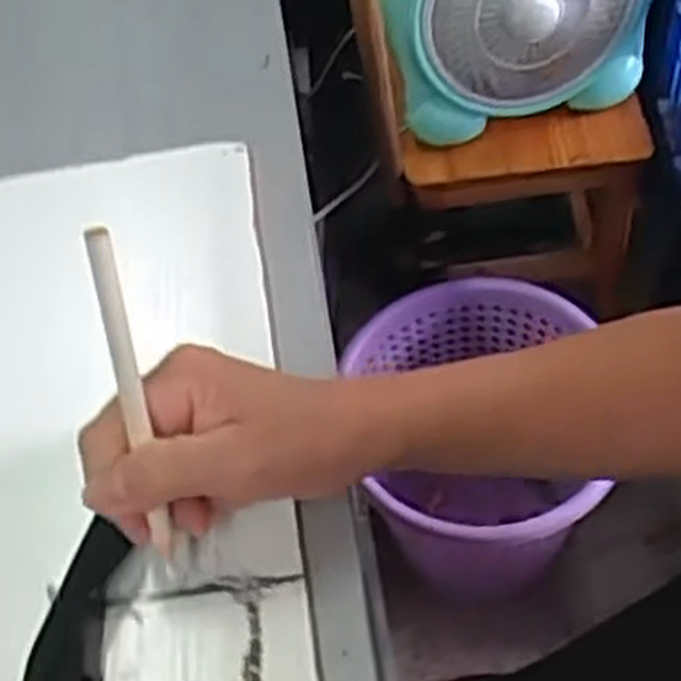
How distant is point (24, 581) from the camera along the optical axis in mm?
457

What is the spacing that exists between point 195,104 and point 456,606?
0.588m

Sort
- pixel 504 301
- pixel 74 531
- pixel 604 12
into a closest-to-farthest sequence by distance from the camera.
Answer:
1. pixel 74 531
2. pixel 604 12
3. pixel 504 301

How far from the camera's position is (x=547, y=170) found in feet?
3.167

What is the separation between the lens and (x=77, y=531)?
18.13 inches

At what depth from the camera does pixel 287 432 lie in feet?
1.364

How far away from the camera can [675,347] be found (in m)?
0.480

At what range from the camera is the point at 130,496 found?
1.325 ft

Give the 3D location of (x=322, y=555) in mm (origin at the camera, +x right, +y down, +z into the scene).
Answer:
(-7, 90, 456)

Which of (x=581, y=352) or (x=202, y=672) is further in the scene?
(x=581, y=352)

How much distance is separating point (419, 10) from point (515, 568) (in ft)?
1.984

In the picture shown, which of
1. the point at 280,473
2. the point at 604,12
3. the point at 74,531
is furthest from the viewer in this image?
the point at 604,12

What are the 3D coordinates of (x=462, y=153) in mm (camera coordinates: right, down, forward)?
(109, -167, 969)

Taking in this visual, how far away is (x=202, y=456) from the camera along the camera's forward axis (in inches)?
16.03

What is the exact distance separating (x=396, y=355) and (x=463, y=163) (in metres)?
0.212

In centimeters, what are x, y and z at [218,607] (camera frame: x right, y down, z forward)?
(-4.9, 10.9, 44.7)

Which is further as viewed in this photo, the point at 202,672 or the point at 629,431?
the point at 629,431

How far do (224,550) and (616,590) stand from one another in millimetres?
835

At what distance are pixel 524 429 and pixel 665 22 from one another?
780 millimetres

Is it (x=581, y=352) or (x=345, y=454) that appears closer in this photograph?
(x=345, y=454)

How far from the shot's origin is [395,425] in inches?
17.43

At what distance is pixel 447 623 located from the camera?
116.0 centimetres

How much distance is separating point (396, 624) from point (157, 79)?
0.607 m
